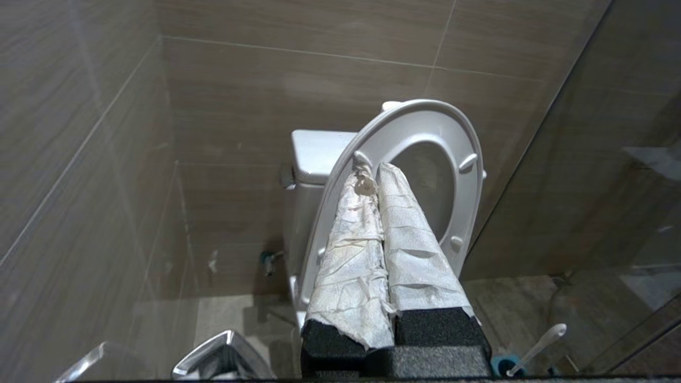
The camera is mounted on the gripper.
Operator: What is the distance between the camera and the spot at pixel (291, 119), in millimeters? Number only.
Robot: 867
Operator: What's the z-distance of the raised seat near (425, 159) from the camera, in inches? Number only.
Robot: 26.0
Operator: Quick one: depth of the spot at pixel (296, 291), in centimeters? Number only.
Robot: 80.9
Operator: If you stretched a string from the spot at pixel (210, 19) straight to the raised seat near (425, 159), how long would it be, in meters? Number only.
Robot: 0.514
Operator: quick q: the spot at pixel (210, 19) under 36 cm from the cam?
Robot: nope
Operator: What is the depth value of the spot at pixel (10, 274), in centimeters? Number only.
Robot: 26.1
